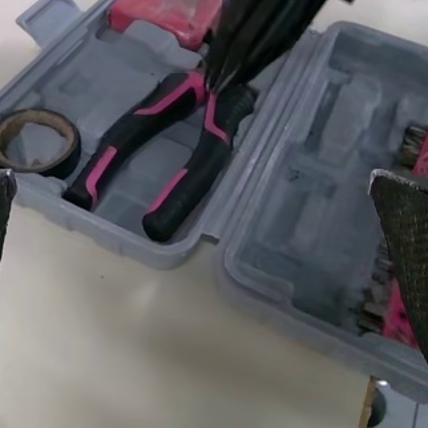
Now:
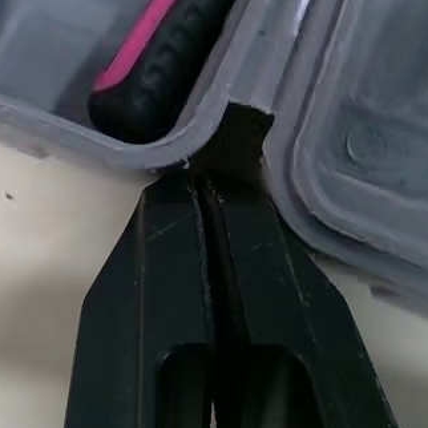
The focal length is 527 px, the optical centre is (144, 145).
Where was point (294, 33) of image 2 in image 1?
[231, 208]
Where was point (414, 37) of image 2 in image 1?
[289, 218]
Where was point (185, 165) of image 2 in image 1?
[182, 258]
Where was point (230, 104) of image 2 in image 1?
[202, 233]
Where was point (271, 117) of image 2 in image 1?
[218, 240]
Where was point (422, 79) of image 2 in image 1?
[291, 236]
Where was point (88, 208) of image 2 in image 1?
[137, 279]
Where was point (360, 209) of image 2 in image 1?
[251, 276]
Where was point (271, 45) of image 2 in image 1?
[221, 213]
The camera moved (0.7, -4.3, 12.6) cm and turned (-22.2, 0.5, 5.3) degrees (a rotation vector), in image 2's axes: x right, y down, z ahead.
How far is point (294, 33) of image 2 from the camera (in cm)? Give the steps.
Match in image 1: (231, 208)
Lens distortion: small
Corrected for the turn = (231, 208) rotated by (22.2, -0.5, -5.3) degrees = (225, -8)
Parallax in x = 225 − 294 = -69 px
Pixels from centre = 225 − 144 = 81 px
Depth = (focal length × move right − pixels from centre × move ahead) / parallax = (527 × 0.7 − 81 × 12.6) / (-69) = (368.9 − 1020.6) / (-69) = -651.7 / (-69) = 9.4 cm
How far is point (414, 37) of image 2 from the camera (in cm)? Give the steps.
Match in image 1: (289, 218)
Lens distortion: small
Corrected for the turn = (289, 218) rotated by (22.2, -0.5, -5.3) degrees = (284, -3)
Parallax in x = 284 − 414 = -130 px
Pixels from centre = 284 − 144 = 140 px
Depth = (focal length × move right − pixels from centre × move ahead) / parallax = (527 × 0.7 − 140 × 12.6) / (-130) = (368.9 − 1764) / (-130) = -1395.1 / (-130) = 10.7 cm
